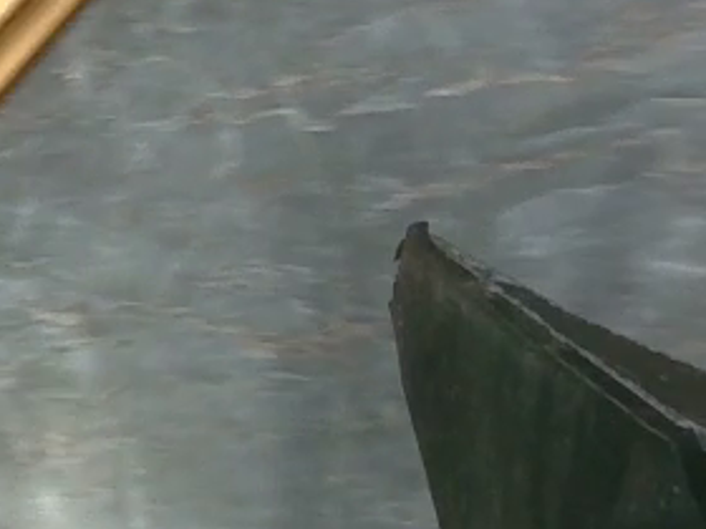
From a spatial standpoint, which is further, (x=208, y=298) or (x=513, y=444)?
(x=208, y=298)

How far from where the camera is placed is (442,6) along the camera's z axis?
0.266 m

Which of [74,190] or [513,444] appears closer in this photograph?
[513,444]

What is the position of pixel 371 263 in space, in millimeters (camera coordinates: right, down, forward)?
(3, -1, 258)

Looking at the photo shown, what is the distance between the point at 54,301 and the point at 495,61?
0.119 meters

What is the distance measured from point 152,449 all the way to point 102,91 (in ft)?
0.294

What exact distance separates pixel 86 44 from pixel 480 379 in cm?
18.4

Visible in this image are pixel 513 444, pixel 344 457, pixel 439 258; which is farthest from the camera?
pixel 344 457

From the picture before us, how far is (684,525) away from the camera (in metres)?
0.086

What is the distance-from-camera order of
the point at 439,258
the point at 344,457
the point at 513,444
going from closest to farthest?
the point at 513,444
the point at 439,258
the point at 344,457

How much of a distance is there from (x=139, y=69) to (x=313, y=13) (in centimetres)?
4.6

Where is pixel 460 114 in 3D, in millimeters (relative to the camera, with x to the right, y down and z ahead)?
(24, -35, 262)

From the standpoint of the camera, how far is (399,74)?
0.868ft

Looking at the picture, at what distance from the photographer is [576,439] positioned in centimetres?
10.3

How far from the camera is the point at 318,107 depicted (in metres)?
0.265

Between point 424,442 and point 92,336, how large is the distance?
136mm

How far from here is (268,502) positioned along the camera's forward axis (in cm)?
25.1

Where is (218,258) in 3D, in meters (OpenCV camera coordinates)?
(-0.032, -0.001, 0.261)

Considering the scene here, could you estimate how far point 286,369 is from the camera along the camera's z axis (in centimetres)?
25.6

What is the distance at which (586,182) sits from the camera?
0.844 ft

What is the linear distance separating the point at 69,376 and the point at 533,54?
132 mm

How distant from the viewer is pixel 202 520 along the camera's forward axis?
252mm

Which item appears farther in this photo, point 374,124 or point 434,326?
point 374,124
